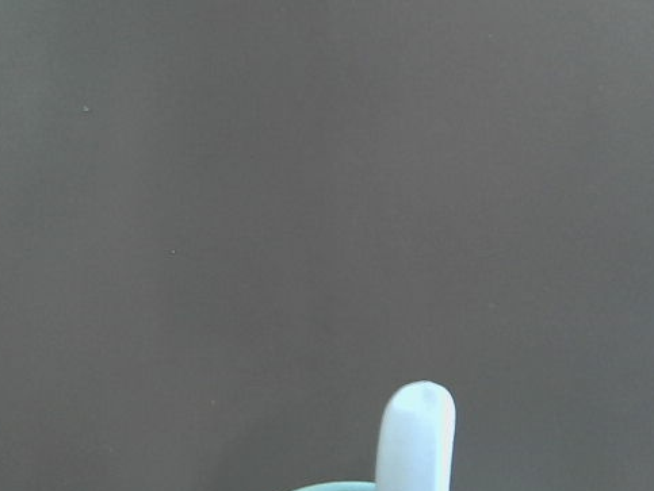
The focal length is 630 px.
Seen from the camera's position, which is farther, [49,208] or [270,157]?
[49,208]

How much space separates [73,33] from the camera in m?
0.349

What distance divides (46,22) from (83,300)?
15.9 centimetres

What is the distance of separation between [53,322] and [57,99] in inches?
4.73

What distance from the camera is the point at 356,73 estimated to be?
0.294 metres

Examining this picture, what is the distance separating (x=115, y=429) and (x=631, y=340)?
0.235 metres

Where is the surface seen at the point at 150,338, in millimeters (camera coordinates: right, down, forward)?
(-85, 45, 305)

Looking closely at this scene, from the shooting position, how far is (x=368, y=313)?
10.78 inches

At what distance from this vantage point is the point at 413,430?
0.147m

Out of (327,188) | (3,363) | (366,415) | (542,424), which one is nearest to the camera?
(542,424)

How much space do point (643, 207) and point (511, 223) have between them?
2.04 inches

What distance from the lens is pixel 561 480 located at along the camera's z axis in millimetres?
239

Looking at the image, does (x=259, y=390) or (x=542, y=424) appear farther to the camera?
(x=259, y=390)

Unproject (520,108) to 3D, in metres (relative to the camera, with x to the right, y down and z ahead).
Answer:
(0.083, -0.059, 0.268)

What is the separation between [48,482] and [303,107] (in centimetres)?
22.2

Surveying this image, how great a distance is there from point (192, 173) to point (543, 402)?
193 mm

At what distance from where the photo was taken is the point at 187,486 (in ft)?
0.940

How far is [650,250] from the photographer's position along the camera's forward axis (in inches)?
9.58

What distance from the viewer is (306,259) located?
0.287m

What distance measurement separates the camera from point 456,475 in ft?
0.825

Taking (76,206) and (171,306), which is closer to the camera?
(171,306)

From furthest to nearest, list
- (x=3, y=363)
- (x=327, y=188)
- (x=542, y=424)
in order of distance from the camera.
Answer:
(x=3, y=363) → (x=327, y=188) → (x=542, y=424)

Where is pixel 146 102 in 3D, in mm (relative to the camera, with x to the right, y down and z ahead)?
(-92, -73, 327)
